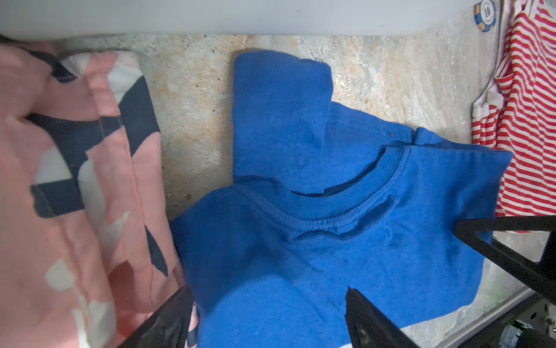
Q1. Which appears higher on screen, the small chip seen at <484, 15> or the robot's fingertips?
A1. The small chip seen at <484, 15>.

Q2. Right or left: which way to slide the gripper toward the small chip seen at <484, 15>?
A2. Right.

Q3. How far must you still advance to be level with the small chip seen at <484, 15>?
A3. 0.230 m.

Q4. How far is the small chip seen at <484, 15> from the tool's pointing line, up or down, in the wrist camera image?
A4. 0.152 m up.

